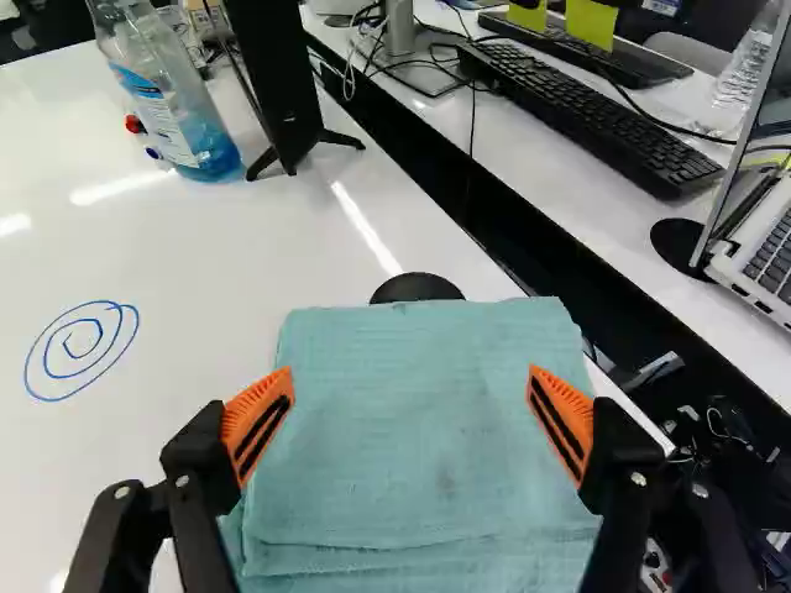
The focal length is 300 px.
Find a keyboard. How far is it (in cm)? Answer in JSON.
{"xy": [582, 113], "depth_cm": 39.2}
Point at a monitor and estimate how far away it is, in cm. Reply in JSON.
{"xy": [276, 75], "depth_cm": 24.4}
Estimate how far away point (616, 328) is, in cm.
28.9
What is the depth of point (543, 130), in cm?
41.9
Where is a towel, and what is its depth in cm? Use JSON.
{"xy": [420, 433], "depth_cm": 19.1}
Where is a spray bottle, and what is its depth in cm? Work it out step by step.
Location: (167, 99)
Edges: (134, 99), (194, 69)
Apparent span = sqrt((194 - 134)^2 + (99 - 69)^2) = 67 px
Physical span ≈ 6.8 cm
Distance = focal length * physical span / apparent span = 300 * 6.8 / 67 = 30.4 cm
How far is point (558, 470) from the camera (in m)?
0.176
